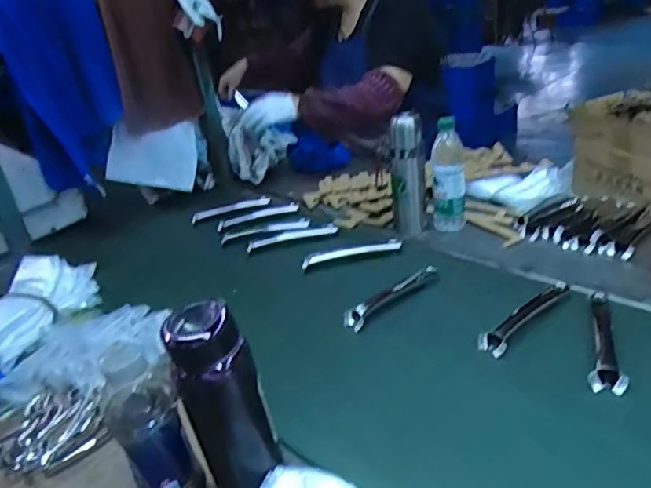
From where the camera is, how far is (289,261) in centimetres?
105.0

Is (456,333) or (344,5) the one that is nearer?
(456,333)

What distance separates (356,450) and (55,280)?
0.601 meters

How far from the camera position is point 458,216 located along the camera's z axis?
3.660ft

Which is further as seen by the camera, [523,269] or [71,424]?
[523,269]

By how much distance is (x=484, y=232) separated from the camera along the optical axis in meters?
1.088

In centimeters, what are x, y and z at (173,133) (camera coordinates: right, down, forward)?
(-39.2, -28.4, 139.2)

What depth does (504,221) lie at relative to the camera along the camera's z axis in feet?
3.591

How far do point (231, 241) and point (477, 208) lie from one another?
20.98 inches

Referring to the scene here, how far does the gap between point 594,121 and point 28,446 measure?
49.36 inches

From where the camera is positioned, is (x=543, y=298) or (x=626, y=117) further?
(x=626, y=117)

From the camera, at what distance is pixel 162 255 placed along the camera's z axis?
1465 millimetres

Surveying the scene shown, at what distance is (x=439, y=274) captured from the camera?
93.6cm

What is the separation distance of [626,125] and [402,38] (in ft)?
1.865

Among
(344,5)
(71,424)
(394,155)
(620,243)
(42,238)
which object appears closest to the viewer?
(71,424)

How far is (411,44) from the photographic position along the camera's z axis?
138.6 centimetres

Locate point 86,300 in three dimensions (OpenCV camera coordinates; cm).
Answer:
(-44.0, 10.5, 99.7)

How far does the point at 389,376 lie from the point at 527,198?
1.736ft

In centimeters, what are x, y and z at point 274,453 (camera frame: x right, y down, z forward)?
(-6.0, 24.6, 63.4)

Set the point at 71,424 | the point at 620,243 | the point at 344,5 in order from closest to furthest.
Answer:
the point at 71,424 < the point at 620,243 < the point at 344,5

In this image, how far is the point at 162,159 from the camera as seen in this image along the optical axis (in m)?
1.397

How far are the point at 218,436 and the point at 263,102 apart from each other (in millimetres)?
984

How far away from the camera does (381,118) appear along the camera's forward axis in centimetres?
143.7
